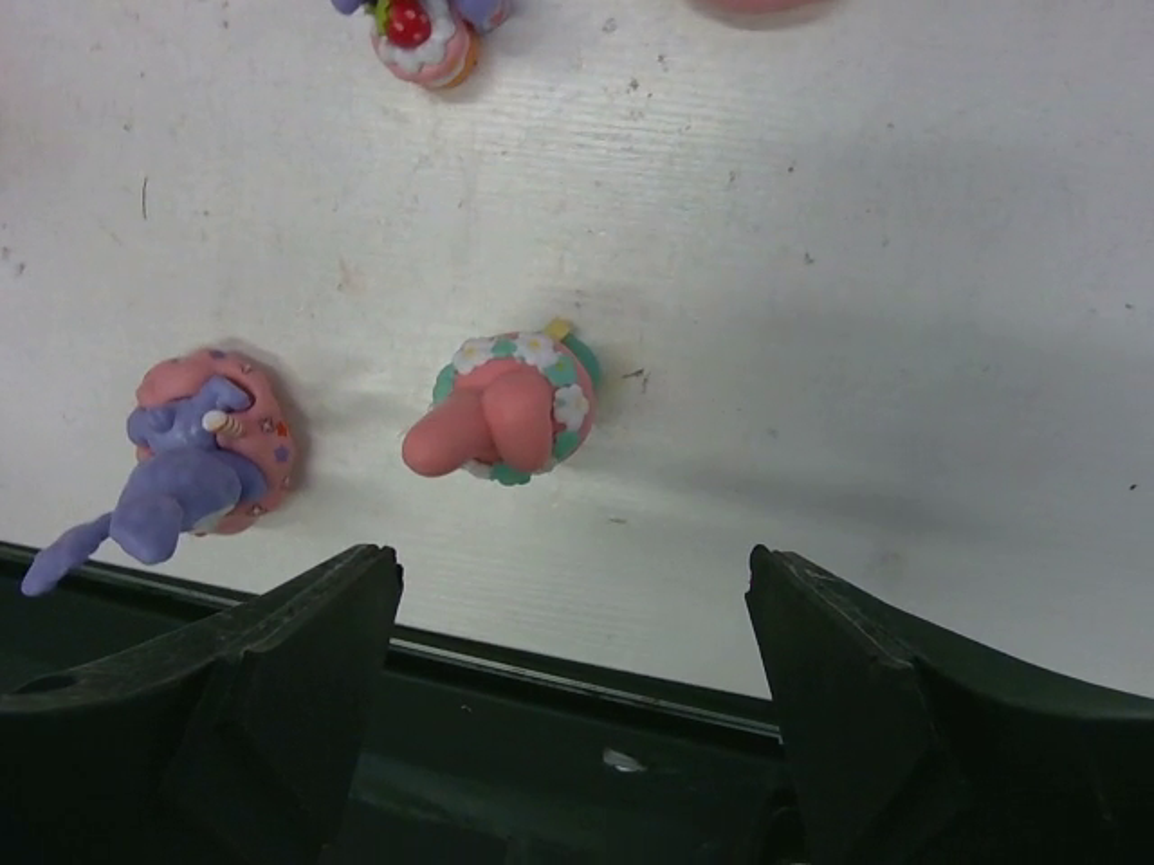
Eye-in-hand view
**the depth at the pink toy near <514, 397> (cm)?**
roughly 17 centimeters

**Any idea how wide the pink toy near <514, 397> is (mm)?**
roughly 42 millimeters

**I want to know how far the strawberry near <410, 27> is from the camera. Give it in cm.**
roughly 18 centimeters

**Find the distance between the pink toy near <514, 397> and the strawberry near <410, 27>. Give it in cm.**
roughly 10 centimeters

